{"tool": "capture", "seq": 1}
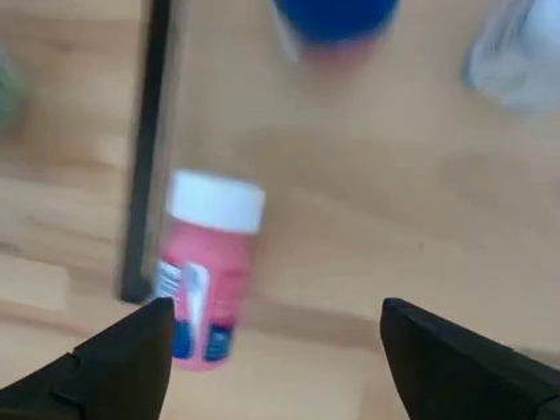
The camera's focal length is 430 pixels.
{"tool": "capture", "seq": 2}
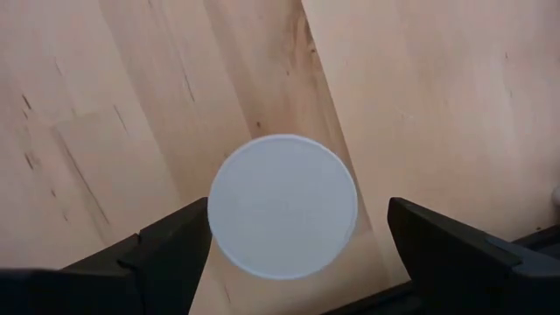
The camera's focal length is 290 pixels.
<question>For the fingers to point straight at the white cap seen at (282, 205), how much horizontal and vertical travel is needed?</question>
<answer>0.009 m left, 0.014 m up</answer>
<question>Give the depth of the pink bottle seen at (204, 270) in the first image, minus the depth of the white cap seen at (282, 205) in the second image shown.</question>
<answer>0.084 m</answer>
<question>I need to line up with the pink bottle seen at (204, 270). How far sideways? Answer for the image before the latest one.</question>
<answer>0.025 m left</answer>
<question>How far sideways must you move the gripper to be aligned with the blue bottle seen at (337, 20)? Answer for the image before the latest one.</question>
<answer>0.016 m right</answer>
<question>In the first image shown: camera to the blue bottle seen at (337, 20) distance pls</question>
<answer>0.118 m</answer>
